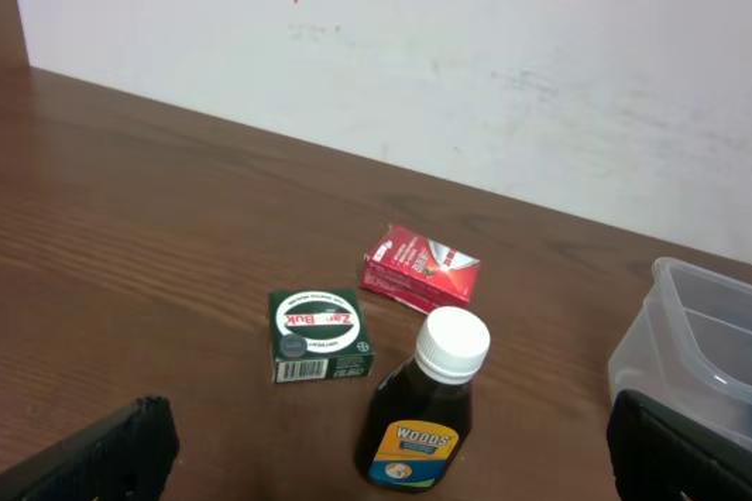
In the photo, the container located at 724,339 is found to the right of the gripper.
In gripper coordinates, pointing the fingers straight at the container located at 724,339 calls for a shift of 23.0 cm to the right and 11.2 cm down.
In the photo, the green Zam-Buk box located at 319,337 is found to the left of the gripper.
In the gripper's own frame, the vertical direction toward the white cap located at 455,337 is down.
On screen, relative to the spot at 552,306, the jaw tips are lower.
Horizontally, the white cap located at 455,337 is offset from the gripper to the right.
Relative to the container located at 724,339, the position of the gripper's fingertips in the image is lower.
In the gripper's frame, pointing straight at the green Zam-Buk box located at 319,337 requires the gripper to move down.
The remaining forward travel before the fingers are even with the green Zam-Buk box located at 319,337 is 17.0 cm.
